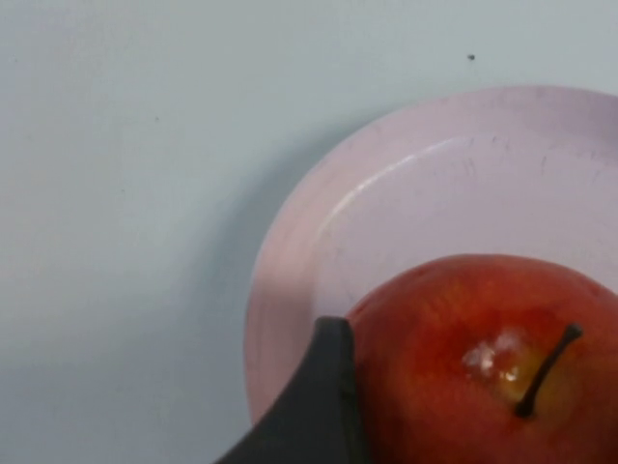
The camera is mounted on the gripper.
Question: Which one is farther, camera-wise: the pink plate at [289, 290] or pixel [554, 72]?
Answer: Pixel [554, 72]

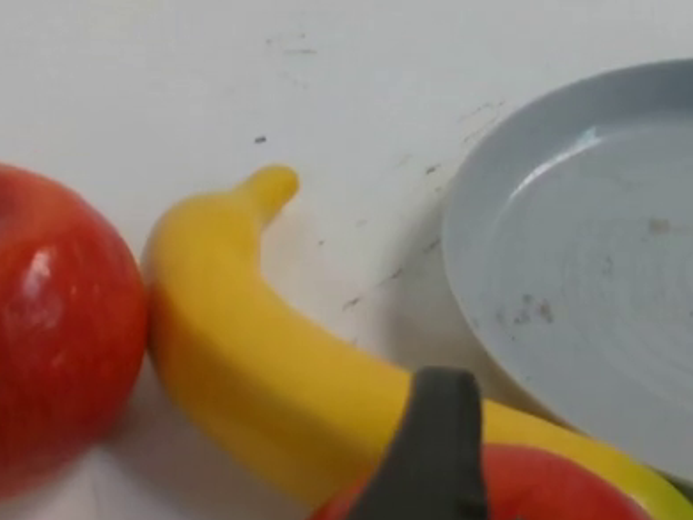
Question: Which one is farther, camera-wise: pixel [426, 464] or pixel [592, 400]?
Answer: Pixel [592, 400]

